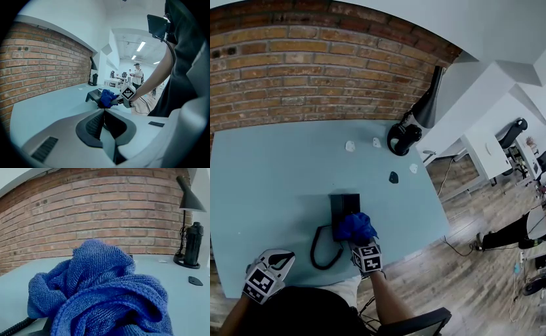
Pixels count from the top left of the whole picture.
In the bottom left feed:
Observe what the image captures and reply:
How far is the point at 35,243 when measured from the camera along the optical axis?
72.7cm

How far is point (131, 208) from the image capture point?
0.638 metres

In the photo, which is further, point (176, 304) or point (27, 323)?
point (176, 304)

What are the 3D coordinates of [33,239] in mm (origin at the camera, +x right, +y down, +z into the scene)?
(-606, -140, 723)

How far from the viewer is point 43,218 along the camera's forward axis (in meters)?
0.689

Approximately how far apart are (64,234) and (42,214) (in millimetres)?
253

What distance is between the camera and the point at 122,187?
0.618 meters

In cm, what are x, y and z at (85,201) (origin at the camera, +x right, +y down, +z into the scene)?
(-12.5, -35.1, 64.9)

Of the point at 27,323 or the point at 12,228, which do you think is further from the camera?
the point at 12,228

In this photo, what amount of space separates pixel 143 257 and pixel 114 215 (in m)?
0.329

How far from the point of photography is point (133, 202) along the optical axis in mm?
632

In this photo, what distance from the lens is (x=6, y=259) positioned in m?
0.781

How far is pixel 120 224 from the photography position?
662mm

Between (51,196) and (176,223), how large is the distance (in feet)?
2.999

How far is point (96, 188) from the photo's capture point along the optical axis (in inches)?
24.80

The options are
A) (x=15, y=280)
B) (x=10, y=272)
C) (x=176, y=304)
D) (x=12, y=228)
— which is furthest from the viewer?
(x=12, y=228)

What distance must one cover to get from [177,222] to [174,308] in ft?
2.185
